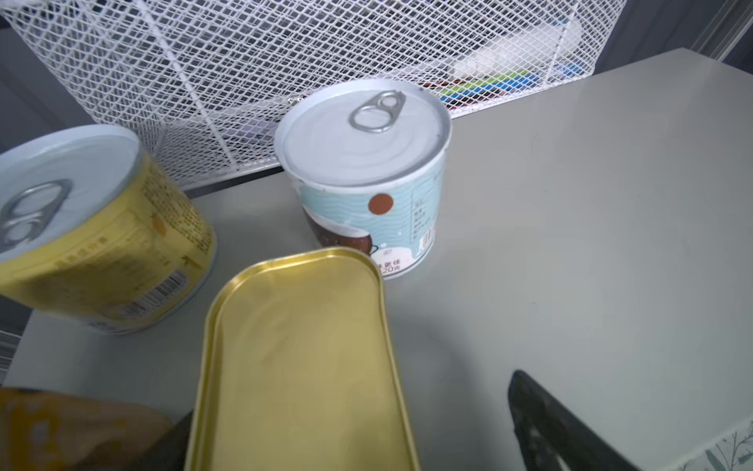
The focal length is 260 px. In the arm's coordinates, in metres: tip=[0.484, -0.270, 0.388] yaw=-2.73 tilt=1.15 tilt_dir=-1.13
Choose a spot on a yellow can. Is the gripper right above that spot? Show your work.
Yellow can: pixel (108, 242)
Spot straight below the gripper: (374, 388)
Gap right in the picture ~ -0.101 m
Gap up in the picture ~ 0.044 m
Picture right, in the arm's axes = (cos(yaw), sin(yaw)) = (cos(-2.73), sin(-2.73)) = (-0.916, -0.400)
Picture up, in the arm's axes = (-sin(yaw), cos(yaw)) = (0.400, -0.916)
Move = gap right * picture right + gap up * picture up = -0.101 * (-0.916, -0.400) + 0.044 * (0.400, -0.916) = (0.110, 0.000) m
Goal = tip + move = (0.484, -0.270) + (0.110, 0.000) = (0.594, -0.270) m
Distance to move = sqrt(0.110**2 + 0.000**2) = 0.110 m
Lined up (within 0.02 m)? 0.110 >= 0.02, so no
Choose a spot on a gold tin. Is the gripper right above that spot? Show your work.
Gold tin: pixel (302, 404)
Spot straight below the gripper: (374, 388)
Gap right in the picture ~ -0.017 m
Gap up in the picture ~ -0.008 m
Picture right, in the arm's axes = (cos(yaw), sin(yaw)) = (cos(-2.73), sin(-2.73)) = (-0.916, -0.400)
Picture up, in the arm's axes = (-sin(yaw), cos(yaw)) = (0.400, -0.916)
Move = gap right * picture right + gap up * picture up = -0.017 * (-0.916, -0.400) + (-0.008) * (0.400, -0.916) = (0.012, 0.014) m
Goal = tip + move = (0.484, -0.270) + (0.012, 0.014) = (0.496, -0.256) m
Distance to move = sqrt(0.012**2 + 0.014**2) = 0.018 m
Lined up (within 0.02 m)? 0.018 < 0.02, so yes
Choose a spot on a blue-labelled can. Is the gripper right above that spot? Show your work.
Blue-labelled can: pixel (362, 139)
Spot straight below the gripper: (374, 388)
Gap right in the picture ~ -0.001 m
Gap up in the picture ~ 0.079 m
Picture right, in the arm's axes = (cos(yaw), sin(yaw)) = (cos(-2.73), sin(-2.73)) = (-0.916, -0.400)
Picture up, in the arm's axes = (-sin(yaw), cos(yaw)) = (0.400, -0.916)
Move = gap right * picture right + gap up * picture up = -0.001 * (-0.916, -0.400) + 0.079 * (0.400, -0.916) = (0.033, -0.072) m
Goal = tip + move = (0.484, -0.270) + (0.033, -0.072) = (0.517, -0.342) m
Distance to move = sqrt(0.033**2 + (-0.072)**2) = 0.079 m
Lined up (within 0.02 m)? 0.079 >= 0.02, so no
